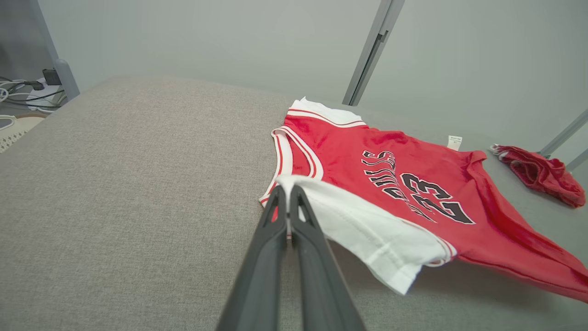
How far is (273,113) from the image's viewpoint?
42.9 centimetres

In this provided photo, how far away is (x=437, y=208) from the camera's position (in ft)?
1.035

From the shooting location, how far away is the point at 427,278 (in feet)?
0.853

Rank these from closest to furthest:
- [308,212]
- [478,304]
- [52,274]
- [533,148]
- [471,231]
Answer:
[308,212], [52,274], [478,304], [471,231], [533,148]

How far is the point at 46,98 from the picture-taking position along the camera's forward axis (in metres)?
0.890

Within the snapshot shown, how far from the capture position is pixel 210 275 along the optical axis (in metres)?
0.212

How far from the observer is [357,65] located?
762 mm

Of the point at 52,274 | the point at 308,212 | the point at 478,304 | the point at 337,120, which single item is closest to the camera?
the point at 308,212

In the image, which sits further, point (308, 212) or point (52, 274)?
point (52, 274)

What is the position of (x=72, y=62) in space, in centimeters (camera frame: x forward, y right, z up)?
(69.8, -73.6, 37.5)

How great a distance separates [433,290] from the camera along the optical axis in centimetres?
25.4

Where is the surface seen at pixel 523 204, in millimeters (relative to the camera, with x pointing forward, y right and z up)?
(404, 434, -54)

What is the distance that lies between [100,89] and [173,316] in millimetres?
444

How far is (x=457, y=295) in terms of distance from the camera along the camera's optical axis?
25.7 cm

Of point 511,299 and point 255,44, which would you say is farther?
point 255,44

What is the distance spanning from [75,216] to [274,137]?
26.1 centimetres

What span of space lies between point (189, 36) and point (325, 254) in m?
0.822

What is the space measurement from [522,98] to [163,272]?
4.243ft

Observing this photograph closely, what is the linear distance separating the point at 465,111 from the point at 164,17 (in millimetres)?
1130

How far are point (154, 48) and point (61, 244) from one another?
70.8cm

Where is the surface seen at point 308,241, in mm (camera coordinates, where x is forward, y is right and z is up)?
(74, 5, -22)

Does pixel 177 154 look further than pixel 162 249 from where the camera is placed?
Yes

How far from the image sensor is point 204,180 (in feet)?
0.914
